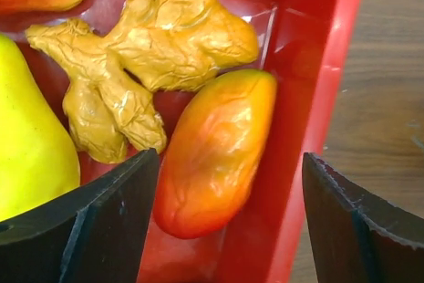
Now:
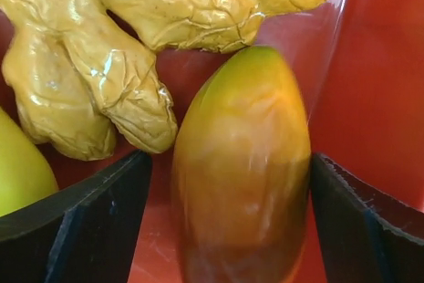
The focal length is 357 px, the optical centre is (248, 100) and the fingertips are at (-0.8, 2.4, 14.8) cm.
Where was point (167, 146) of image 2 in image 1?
[160, 150]
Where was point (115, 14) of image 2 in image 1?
[128, 70]
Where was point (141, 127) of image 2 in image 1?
[144, 138]
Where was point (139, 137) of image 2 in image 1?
[143, 144]
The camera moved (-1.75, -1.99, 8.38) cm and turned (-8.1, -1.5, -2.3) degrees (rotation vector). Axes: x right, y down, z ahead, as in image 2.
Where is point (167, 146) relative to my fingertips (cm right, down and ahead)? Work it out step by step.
Match in image 1: (160, 150)
Lens distortion: small
Corrected for the turn = (160, 150) rotated by (8.1, 1.5, 2.3) degrees = (170, 96)
Shift in y = 96 - 146 = -50 px
Pixels from centre = 96 - 100 = -4 px
Depth = (focal length × move down - pixels from centre × move ahead) / shift = (357 × (-1.99) - (-4) × 8.38) / (-50) = (-710.43 - (-33.52)) / (-50) = -676.91 / (-50) = 13.5 cm
Right of the camera = (x - centre x) × depth / focal length = (167 - 248) × 13.5 / 357 = -3.1 cm
Down from the camera = (y - centre y) × depth / focal length = (146 - 100) × 13.5 / 357 = 1.7 cm
From the fingertips = (right, down, depth) - fingertips = (-3.1, 1.7, 13.5) - (-0.8, 2.4, 14.8) = (-2.3, -0.7, -1.3) cm
Between the fingers? maybe
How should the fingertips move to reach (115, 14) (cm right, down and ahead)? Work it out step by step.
Match in image 1: (128, 70)
Lens distortion: small
Corrected for the turn = (128, 70) rotated by (8.1, 1.5, 2.3) degrees = (138, 14)
Shift in x = 138 - 115 = 23 px
Pixels from centre = 138 - 248 = -110 px
Depth = (focal length × move right - pixels from centre × move ahead) / shift = (357 × (-1.75) - (-110) × 8.38) / 23 = (-624.75 - (-921.8)) / 23 = 297.05 / 23 = 12.9 cm
Right of the camera = (x - centre x) × depth / focal length = (115 - 248) × 12.9 / 357 = -4.8 cm
Down from the camera = (y - centre y) × depth / focal length = (14 - 100) × 12.9 / 357 = -3.1 cm
From the fingertips = (right, down, depth) - fingertips = (-4.8, -3.1, 12.9) - (-0.8, 2.4, 14.8) = (-4.0, -5.5, -1.9) cm
Between the fingers? no
